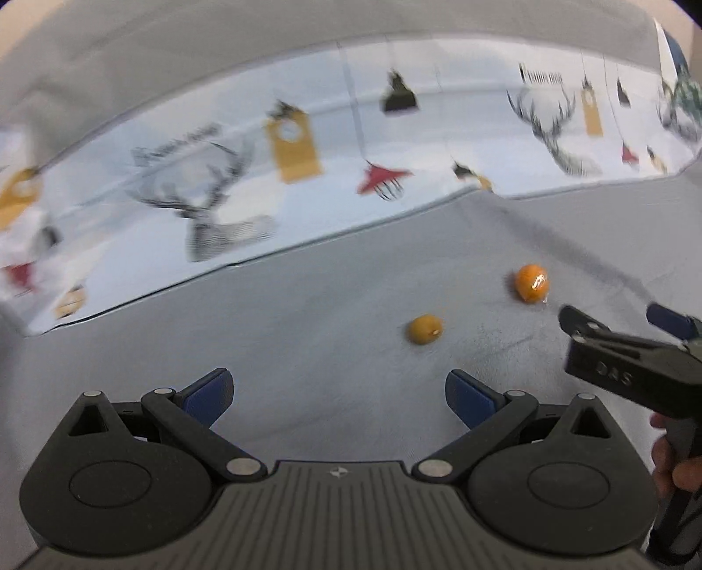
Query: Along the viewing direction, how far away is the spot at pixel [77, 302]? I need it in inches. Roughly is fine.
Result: 14
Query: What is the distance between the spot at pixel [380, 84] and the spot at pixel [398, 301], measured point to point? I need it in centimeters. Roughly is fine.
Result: 31
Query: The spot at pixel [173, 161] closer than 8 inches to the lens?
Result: No.
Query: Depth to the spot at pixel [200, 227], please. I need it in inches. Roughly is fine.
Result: 16
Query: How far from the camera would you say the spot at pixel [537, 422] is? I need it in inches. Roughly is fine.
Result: 3
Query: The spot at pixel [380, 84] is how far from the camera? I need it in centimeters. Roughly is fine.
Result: 39
